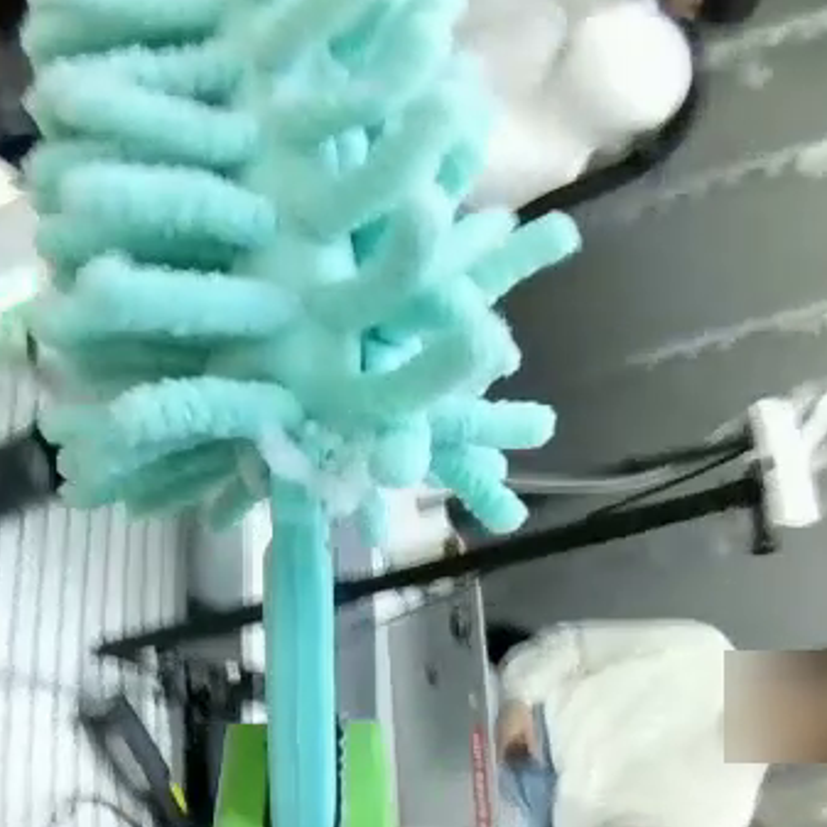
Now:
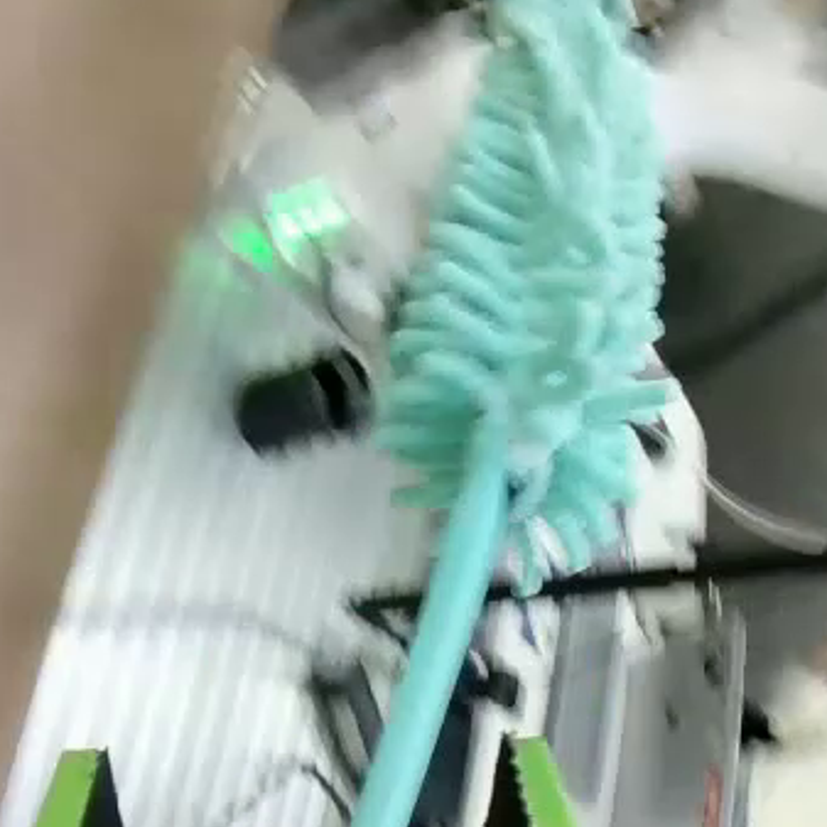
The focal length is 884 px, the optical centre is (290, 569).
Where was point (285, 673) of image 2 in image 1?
[56, 719]
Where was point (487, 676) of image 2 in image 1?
[239, 677]
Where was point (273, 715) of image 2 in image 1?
[51, 758]
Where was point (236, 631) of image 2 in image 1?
[5, 692]
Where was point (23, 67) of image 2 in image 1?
out of view
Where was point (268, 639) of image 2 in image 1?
[36, 692]
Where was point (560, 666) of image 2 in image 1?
hidden
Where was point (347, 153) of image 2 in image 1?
[31, 228]
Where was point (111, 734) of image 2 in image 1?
out of view
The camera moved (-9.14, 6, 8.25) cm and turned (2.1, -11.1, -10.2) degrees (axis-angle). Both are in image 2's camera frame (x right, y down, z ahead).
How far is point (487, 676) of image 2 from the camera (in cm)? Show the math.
Same point in image 1: (239, 677)
Lens distortion: small
Corrected for the turn = (239, 677) rotated by (-2.1, 11.1, 10.2) degrees = (389, 715)
Disparity in x = 389 - 487 = -98 px
Pixels from centre = 389 - 290 = 99 px
Depth = (focal length · move right - pixels from centre · move ahead) / disparity = (884 · (-9.14) - 99 · 8.25) / (-98) = (-8079.76 - 816.75) / (-98) = -8896.51 / (-98) = 90.8 cm
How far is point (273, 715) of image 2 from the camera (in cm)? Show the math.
Same point in image 1: (51, 758)
Lens distortion: too large to triangulate
Depth ≈ 83.2 cm
